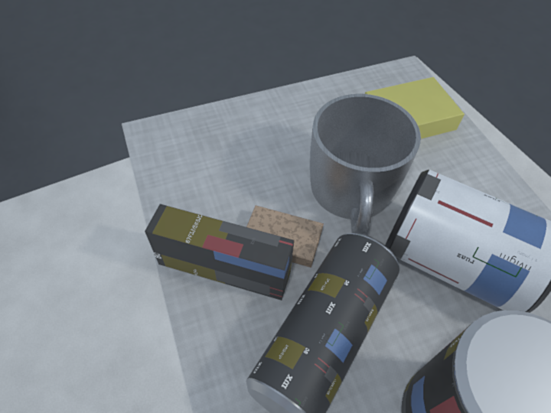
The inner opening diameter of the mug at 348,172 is 79 mm.
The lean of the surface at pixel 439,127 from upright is 0°.
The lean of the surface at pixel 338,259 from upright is 56°.
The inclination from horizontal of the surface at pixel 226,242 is 0°.
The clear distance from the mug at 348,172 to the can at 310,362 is 7 mm.
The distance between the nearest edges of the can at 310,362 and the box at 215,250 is 15 mm.
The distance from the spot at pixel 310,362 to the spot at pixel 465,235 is 139 mm.
